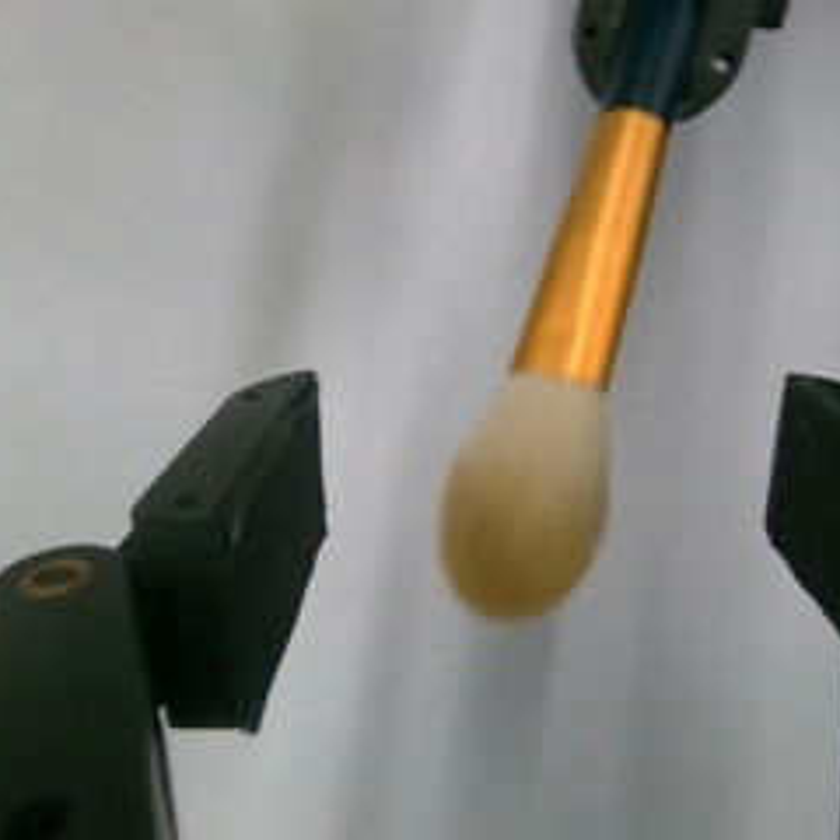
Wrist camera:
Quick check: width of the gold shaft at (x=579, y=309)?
I'd put it at 0.5 inches.

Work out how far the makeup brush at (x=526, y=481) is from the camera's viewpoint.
About 4.3 inches from the camera.

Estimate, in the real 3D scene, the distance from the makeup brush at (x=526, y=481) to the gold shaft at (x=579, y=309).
Around 1.1 inches.

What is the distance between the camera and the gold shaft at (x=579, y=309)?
It's 4.5 inches away.

